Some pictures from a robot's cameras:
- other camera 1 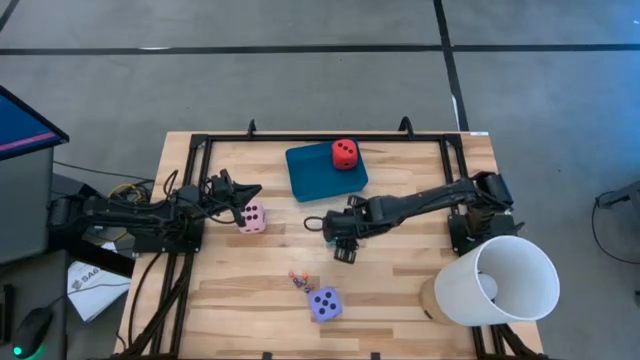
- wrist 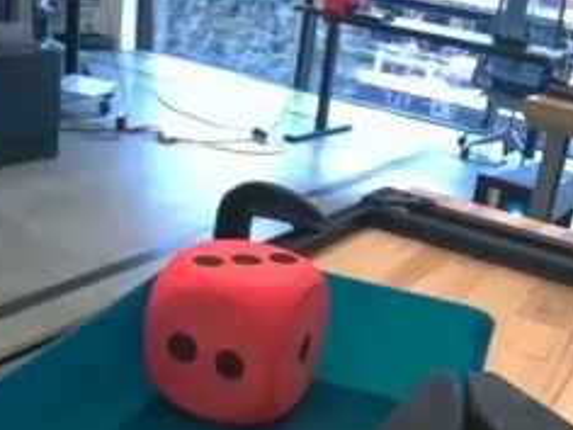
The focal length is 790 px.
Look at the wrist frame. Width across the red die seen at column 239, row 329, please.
9.8 centimeters
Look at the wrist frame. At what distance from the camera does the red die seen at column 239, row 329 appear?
39.7 centimeters
